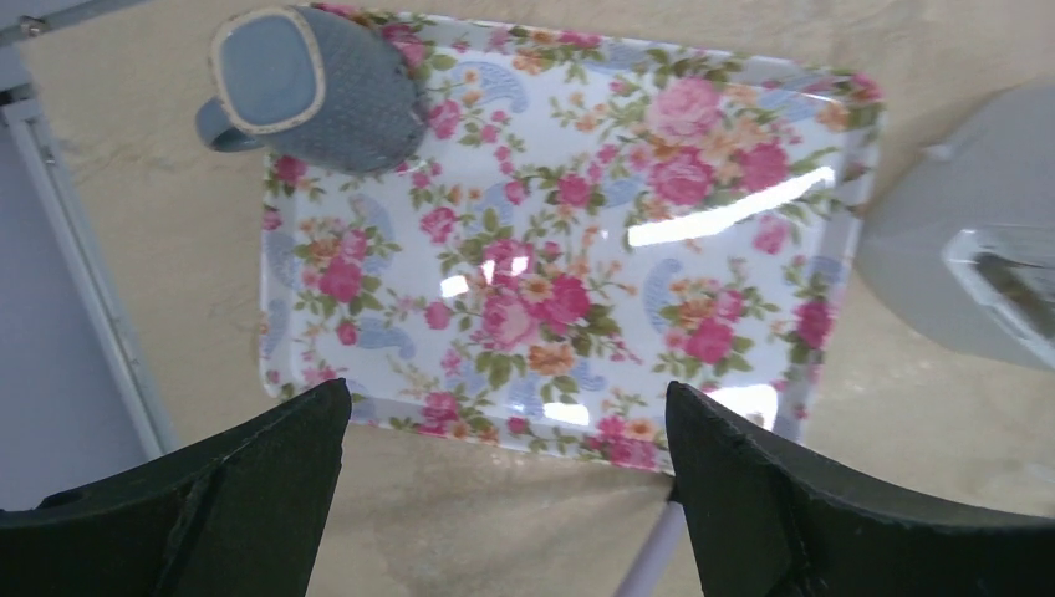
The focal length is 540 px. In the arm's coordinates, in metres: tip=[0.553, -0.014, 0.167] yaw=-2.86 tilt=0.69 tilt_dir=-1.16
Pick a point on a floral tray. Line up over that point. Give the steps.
Floral tray: at (560, 275)
Going straight down, the gripper lands at: (545, 306)
Gap right in the image ≈ 0.008 m
Gap up in the image ≈ 0.016 m
Image right, in the arm's axes = (cos(yaw), sin(yaw)) = (cos(-2.86), sin(-2.86)) = (-0.961, -0.278)
Image up, in the arm's axes = (-sin(yaw), cos(yaw)) = (0.278, -0.961)
Move = gap right × image right + gap up × image up = 0.008 × (-0.961, -0.278) + 0.016 × (0.278, -0.961) = (-0.003, -0.018) m
Target = tip + move = (0.553, -0.014) + (-0.003, -0.018) = (0.550, -0.032) m
Length of the move = √((-0.003)² + (-0.018)²) = 0.018 m
Already lined up (within 0.02 m)? 0.018 < 0.02, so yes
